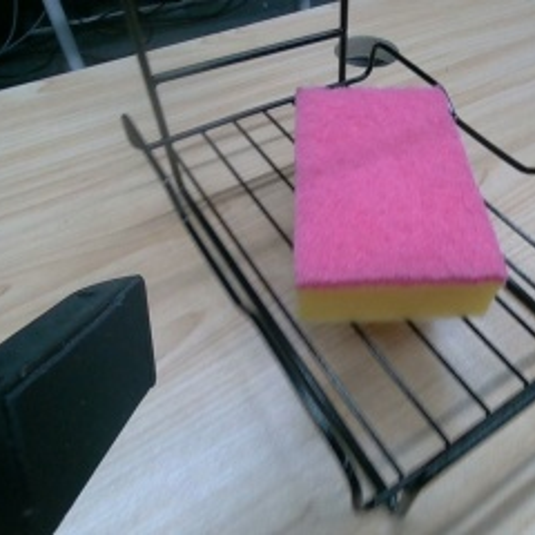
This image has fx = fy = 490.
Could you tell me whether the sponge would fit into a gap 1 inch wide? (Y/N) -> N.
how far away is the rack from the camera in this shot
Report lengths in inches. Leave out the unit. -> 7.8
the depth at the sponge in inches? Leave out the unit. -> 6.2
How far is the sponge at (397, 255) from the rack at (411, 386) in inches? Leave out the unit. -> 2.6
